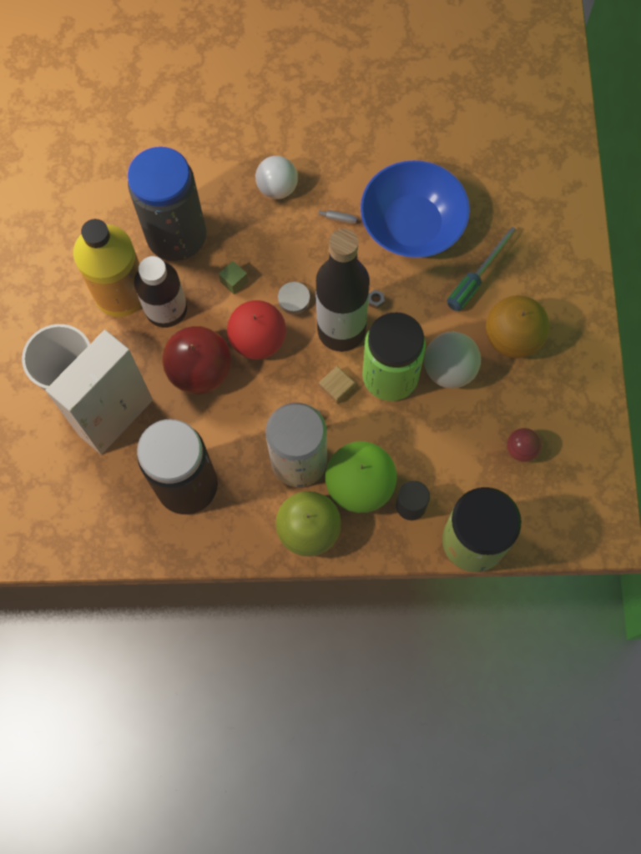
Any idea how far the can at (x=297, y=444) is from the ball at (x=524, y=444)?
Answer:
~0.27 meters
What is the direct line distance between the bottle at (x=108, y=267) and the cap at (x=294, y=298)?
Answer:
~0.23 meters
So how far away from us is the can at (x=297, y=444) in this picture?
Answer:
~1.17 meters
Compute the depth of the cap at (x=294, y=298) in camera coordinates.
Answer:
~1.34 meters
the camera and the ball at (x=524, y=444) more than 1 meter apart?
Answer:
yes
